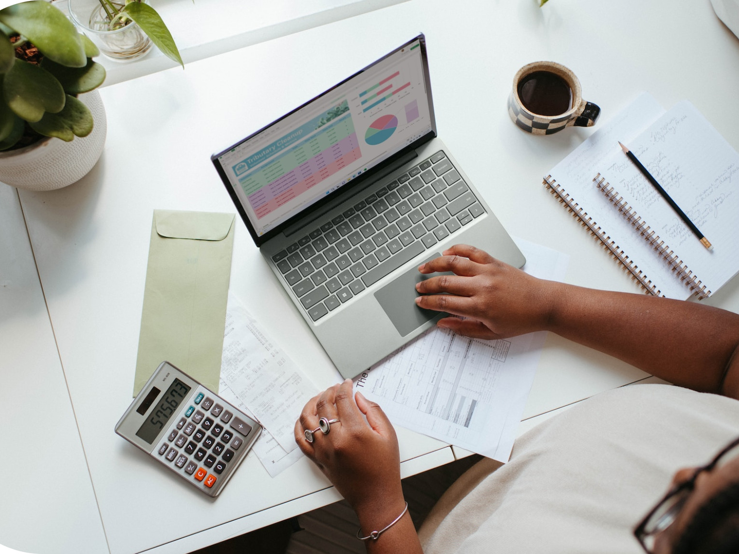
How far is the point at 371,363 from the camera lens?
769mm

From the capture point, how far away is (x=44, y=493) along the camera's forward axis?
0.74 meters

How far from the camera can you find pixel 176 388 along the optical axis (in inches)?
29.7

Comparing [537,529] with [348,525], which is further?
[348,525]

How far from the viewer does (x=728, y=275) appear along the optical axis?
787 mm

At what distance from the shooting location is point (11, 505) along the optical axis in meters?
0.74

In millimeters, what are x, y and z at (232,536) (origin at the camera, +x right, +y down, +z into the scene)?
(-194, 370, 719)

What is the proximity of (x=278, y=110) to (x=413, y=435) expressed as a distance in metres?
0.60

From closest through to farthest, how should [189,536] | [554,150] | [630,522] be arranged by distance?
[630,522] → [189,536] → [554,150]

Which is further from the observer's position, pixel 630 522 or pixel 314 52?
pixel 314 52

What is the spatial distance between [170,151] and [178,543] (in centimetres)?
61

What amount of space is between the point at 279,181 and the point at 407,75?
237mm

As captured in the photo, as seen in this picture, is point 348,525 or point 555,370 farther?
point 348,525

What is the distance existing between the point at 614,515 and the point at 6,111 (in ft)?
2.83

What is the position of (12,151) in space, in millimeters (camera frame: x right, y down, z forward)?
(-471, -167, 686)

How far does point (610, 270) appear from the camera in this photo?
815 millimetres

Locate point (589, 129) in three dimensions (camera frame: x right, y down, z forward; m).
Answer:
(0.39, -0.26, 0.87)

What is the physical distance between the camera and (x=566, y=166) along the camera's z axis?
85cm

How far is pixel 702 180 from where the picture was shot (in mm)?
824

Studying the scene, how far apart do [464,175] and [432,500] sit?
28.5 inches

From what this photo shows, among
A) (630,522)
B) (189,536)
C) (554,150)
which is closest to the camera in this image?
(630,522)

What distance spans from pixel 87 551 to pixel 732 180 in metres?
1.17

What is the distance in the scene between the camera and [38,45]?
1.93ft
